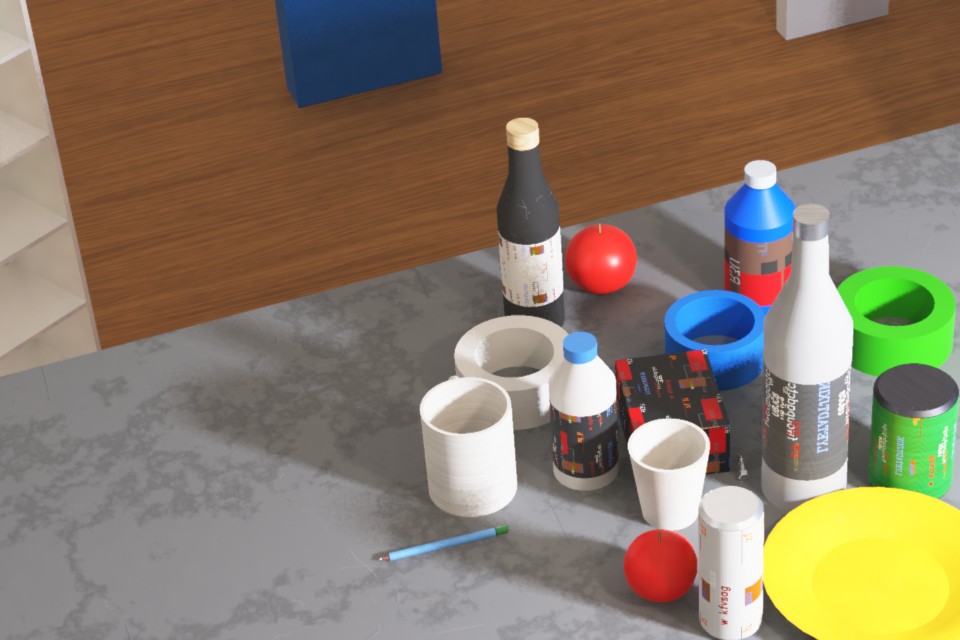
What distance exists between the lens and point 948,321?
2.141m

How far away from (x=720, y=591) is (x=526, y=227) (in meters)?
0.457

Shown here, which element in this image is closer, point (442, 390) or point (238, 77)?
point (442, 390)

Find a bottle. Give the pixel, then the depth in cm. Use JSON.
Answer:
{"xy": [529, 231], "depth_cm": 216.0}

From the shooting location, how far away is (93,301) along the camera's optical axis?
391.5 centimetres

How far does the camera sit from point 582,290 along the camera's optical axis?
7.536ft

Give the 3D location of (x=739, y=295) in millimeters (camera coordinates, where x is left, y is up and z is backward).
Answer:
(-252, 24, -2194)

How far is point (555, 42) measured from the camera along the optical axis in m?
4.496

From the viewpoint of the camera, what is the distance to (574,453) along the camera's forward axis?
203.3cm

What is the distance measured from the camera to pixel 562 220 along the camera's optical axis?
4013 millimetres

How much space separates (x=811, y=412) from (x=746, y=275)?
299 mm

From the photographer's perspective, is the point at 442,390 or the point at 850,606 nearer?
the point at 850,606

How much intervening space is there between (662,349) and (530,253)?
0.539 ft

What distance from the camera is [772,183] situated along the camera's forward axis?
217.1cm

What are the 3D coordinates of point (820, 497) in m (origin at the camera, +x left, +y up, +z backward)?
(-0.301, -0.157, -1.996)

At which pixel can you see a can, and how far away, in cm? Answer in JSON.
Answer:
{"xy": [913, 429], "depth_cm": 195.5}

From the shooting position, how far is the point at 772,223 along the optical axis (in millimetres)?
2176

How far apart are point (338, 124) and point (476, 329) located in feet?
7.157

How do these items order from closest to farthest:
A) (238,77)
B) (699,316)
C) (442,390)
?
(442,390)
(699,316)
(238,77)
